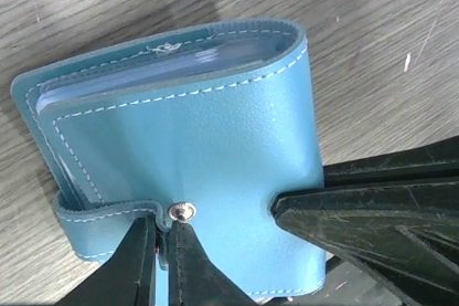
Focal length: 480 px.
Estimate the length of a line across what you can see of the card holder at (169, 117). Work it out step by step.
Actual size ≈ 7.8 cm
Edge pixels: (58, 183), (318, 151)
Size in the image = sqrt((318 - 58)^2 + (183 - 151)^2) = 262 px
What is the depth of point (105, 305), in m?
0.08
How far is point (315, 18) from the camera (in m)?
0.17
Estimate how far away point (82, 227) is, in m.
0.15
